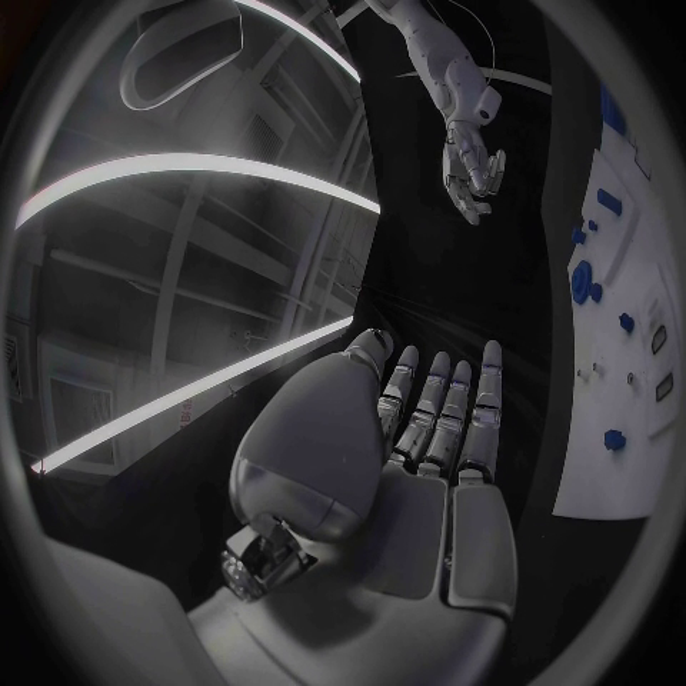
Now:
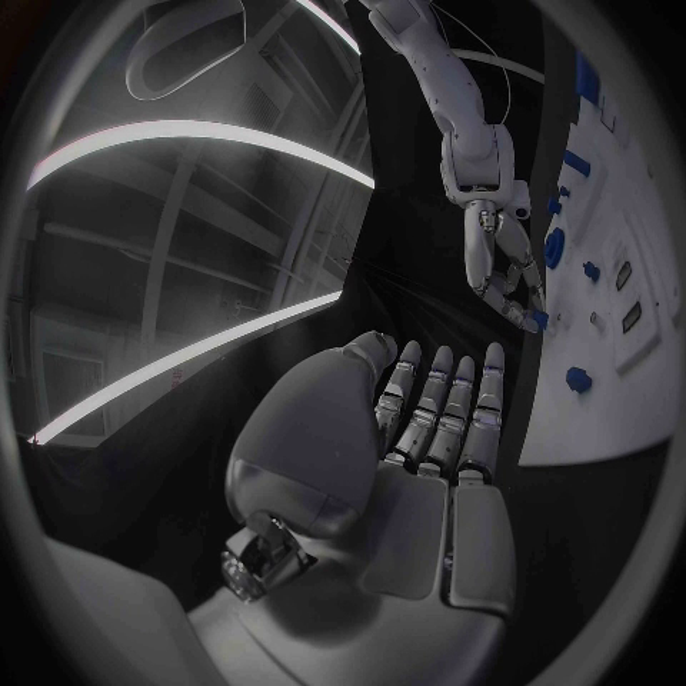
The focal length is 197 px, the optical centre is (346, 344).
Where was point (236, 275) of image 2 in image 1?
[245, 306]
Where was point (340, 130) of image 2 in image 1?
[342, 157]
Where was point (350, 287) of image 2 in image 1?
[361, 315]
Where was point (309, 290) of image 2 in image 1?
[318, 317]
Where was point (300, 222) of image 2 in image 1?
[307, 250]
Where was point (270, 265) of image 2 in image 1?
[279, 294]
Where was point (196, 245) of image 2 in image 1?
[205, 277]
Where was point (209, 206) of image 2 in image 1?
[216, 238]
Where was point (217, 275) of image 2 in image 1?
[227, 306]
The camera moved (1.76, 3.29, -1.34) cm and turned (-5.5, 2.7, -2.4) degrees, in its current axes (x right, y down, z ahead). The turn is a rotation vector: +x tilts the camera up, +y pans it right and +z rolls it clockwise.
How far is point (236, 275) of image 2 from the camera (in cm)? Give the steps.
In image 1: (245, 306)
Lens distortion: too large to triangulate
Estimated depth ~ 193.8 cm
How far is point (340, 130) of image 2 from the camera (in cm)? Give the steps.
In image 1: (342, 157)
Lens distortion: too large to triangulate
Estimated depth ~ 197.6 cm
